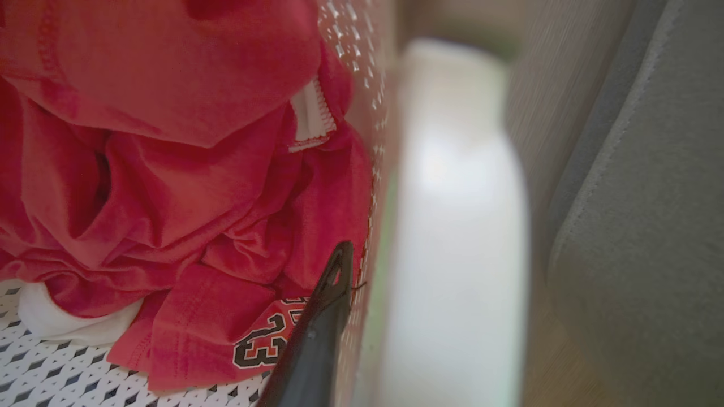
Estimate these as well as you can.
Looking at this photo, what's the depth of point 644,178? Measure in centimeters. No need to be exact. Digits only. 17
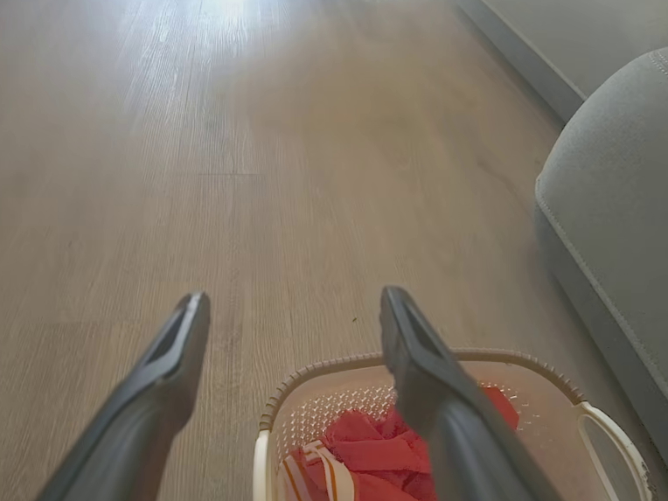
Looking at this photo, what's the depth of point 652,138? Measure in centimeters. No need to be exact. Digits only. 46
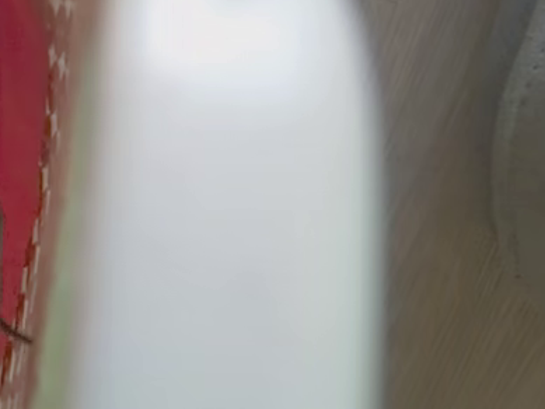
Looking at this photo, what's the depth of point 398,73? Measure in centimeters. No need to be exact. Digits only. 41
